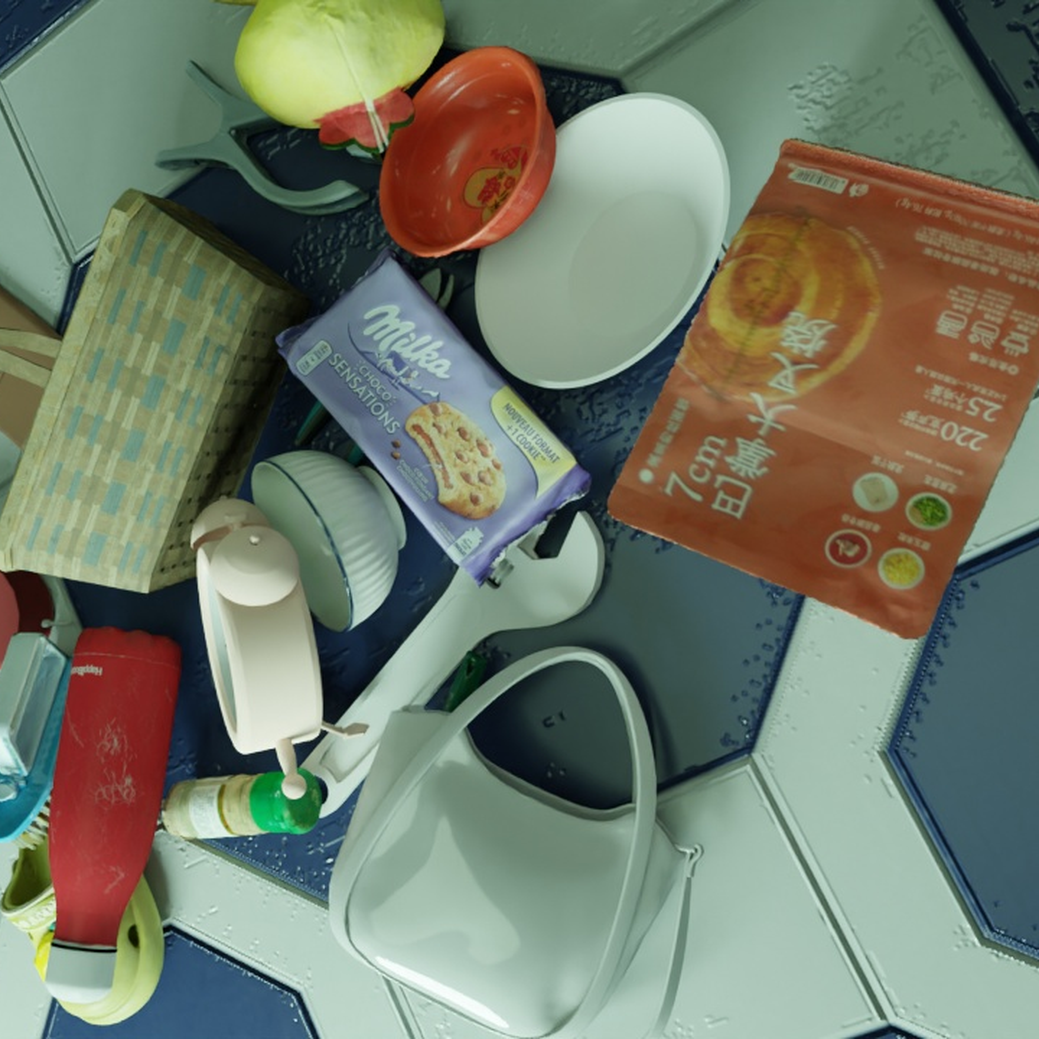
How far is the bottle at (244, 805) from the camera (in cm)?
87.3
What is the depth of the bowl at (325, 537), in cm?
82.6
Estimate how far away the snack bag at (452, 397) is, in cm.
79.7
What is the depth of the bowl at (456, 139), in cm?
79.4
